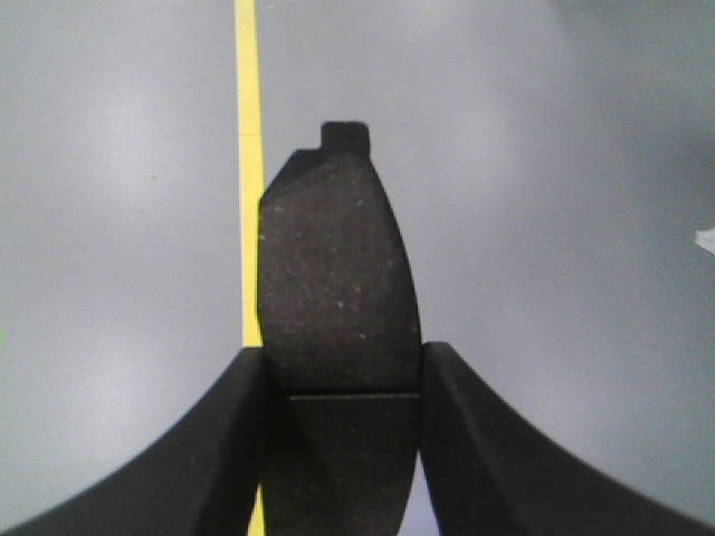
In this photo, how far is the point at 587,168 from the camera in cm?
148.0

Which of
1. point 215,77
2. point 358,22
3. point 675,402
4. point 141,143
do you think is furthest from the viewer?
point 358,22

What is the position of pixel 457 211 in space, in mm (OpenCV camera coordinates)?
(281, -80, 1354)

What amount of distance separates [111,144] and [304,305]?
4.402 feet

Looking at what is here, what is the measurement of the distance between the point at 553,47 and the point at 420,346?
1.827 metres

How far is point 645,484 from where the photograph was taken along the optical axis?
107.7 centimetres

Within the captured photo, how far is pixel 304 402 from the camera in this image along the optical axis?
4.60 inches

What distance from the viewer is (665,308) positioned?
1.287 metres

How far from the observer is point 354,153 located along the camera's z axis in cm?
12.0

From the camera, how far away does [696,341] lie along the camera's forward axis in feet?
4.114

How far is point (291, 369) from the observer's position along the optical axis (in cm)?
11.7

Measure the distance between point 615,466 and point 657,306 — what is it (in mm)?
404

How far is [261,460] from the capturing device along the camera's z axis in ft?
0.371

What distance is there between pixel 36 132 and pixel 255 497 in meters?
1.433

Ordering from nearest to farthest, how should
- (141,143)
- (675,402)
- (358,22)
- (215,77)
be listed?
(675,402) → (141,143) → (215,77) → (358,22)

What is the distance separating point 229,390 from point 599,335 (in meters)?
1.291

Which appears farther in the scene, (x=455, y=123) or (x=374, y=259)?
(x=455, y=123)

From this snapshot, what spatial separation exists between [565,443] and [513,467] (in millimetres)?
1165

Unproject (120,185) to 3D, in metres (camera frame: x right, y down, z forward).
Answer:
(-0.510, -0.133, 1.263)

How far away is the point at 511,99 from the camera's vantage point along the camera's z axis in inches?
61.95

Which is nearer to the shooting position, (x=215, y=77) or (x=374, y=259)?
(x=374, y=259)

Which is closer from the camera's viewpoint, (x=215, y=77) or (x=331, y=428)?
(x=331, y=428)

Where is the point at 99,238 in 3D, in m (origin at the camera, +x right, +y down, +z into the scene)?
(-0.523, -0.013, 1.189)
